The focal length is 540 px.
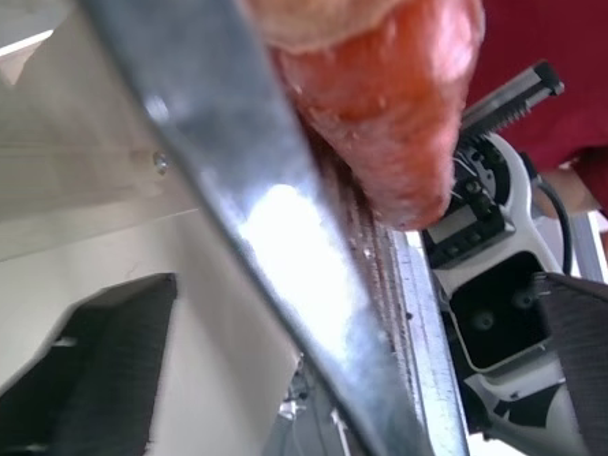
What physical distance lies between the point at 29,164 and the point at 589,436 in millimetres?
189

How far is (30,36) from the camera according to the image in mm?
211

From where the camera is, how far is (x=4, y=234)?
17.4 cm

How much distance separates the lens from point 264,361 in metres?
0.362

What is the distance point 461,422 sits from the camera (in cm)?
12.8

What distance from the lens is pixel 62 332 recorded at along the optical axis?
0.241ft

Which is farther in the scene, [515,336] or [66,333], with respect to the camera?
[515,336]

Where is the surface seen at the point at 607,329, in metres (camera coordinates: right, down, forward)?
(0.044, 0.015, 0.078)

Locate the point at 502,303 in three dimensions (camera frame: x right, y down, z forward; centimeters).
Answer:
(7.4, 2.9, 20.1)

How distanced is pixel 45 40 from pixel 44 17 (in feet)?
0.035

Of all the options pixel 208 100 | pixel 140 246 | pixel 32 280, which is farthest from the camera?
pixel 140 246

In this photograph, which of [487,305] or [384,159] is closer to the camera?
[384,159]

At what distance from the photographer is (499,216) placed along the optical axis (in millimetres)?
202

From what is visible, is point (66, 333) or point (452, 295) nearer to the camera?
point (66, 333)

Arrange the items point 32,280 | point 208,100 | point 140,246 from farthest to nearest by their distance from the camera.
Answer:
1. point 140,246
2. point 32,280
3. point 208,100

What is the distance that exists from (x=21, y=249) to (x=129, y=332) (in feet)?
0.403

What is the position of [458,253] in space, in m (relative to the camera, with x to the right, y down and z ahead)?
(0.059, 0.010, 0.206)

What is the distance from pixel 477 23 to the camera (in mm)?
62

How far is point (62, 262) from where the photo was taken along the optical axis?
0.198 m

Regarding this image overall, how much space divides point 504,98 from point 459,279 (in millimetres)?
71

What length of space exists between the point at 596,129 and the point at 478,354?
601mm

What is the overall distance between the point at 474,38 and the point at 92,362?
0.060m

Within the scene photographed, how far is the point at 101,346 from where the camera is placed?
70 mm
